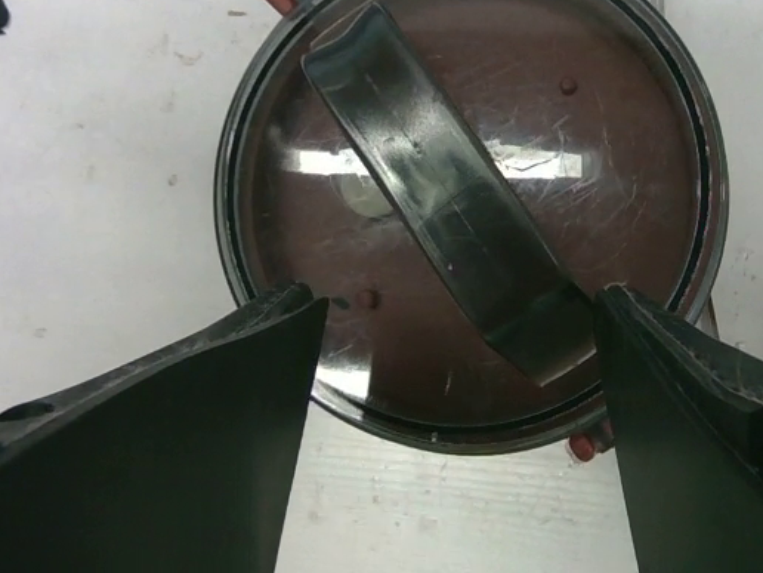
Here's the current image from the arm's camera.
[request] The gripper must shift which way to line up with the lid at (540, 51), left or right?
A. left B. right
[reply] B
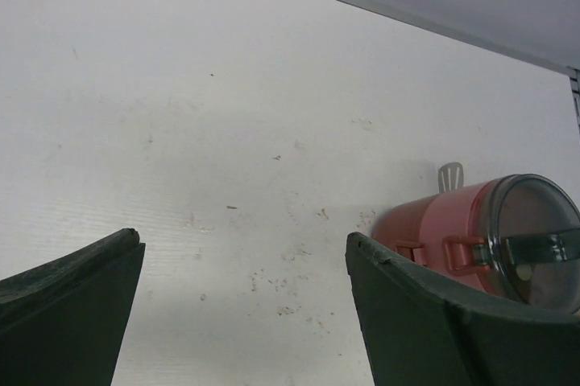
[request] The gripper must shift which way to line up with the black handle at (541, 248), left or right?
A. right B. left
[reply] A
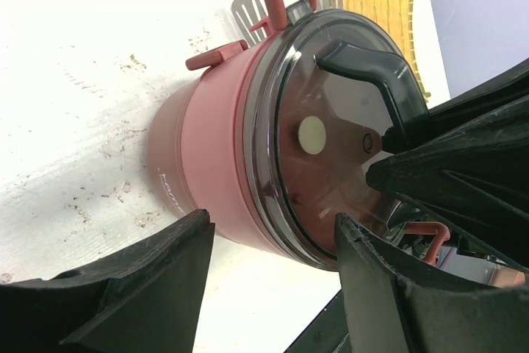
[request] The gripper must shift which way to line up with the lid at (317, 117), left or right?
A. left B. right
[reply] B
